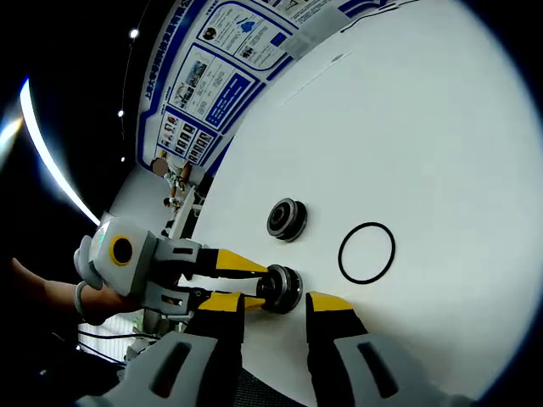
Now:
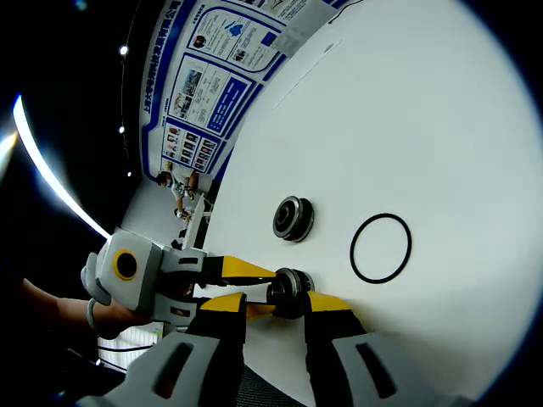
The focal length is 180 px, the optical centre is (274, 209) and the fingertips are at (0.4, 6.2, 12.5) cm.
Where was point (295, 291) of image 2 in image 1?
[285, 287]
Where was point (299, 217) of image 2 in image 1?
[293, 218]
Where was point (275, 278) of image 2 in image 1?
[266, 273]
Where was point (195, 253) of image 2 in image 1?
[190, 244]
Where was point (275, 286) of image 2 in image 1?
[266, 281]
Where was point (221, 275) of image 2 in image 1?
[215, 267]
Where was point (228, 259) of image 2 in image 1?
[223, 252]
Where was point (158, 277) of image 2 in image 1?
[151, 265]
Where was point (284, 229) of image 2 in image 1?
[278, 228]
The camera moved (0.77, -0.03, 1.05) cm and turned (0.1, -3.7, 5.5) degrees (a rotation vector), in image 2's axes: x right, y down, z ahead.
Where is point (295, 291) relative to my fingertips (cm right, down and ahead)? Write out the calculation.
Match in image 1: (285, 287)
Lens distortion: small
Without the rotation = (285, 287) rotated by (-0.1, 3.7, -5.5) degrees = (304, 286)
Shift in x = 304 - 295 = 9 px, too small to triangulate
Estimated depth ≈ 11.9 cm
Right of the camera ≈ 1.5 cm
Down from the camera ≈ 5.9 cm
From the fingertips = (right, down, depth) - fingertips = (1.5, 5.9, 11.9) - (0.4, 6.2, 12.5) = (1.1, -0.3, -0.6) cm
Is that point where the fingertips would close? yes
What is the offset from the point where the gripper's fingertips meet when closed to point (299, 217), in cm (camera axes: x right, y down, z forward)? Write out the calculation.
Match in image 1: (293, 218)
Lens distortion: small
Without the rotation = (293, 218) rotated by (-0.1, 3.7, -5.5) degrees = (306, 216)
Shift in x = 306 - 299 = 7 px, too small to triangulate
Estimated depth ≈ 15.2 cm
Right of the camera = (x - centre x) · depth / focal length = (299 - 274) · 15.2 / 180 = 2.1 cm
Down from the camera = (y - centre y) · depth / focal length = (217 - 209) · 15.2 / 180 = 0.7 cm
From the fingertips = (right, down, depth) - fingertips = (2.1, 0.7, 15.2) - (0.4, 6.2, 12.5) = (1.7, -5.5, 2.7) cm
Is that point where the fingertips would close? no
